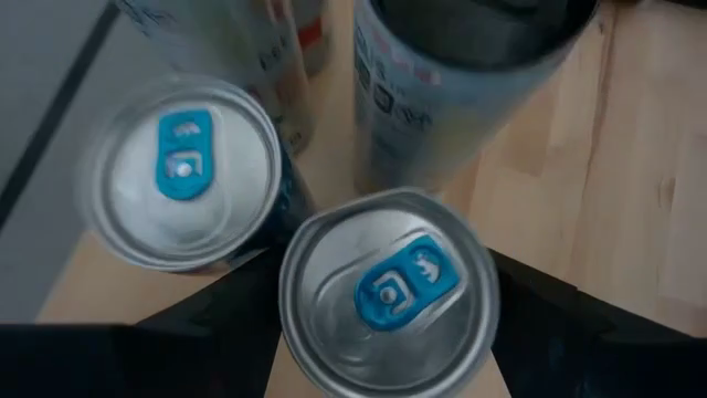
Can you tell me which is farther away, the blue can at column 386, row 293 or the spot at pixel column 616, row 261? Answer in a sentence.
Between the blue can at column 386, row 293 and the spot at pixel column 616, row 261, the greater distance from the camera belongs to the spot at pixel column 616, row 261.
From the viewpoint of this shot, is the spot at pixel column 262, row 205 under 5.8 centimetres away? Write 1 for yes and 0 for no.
0
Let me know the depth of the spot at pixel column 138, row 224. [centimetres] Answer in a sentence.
The spot at pixel column 138, row 224 lies at roughly 9.1 centimetres from the camera.
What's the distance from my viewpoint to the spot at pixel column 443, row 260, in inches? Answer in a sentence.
The spot at pixel column 443, row 260 lies at roughly 3.3 inches from the camera.
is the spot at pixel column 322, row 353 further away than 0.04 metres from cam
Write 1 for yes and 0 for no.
1
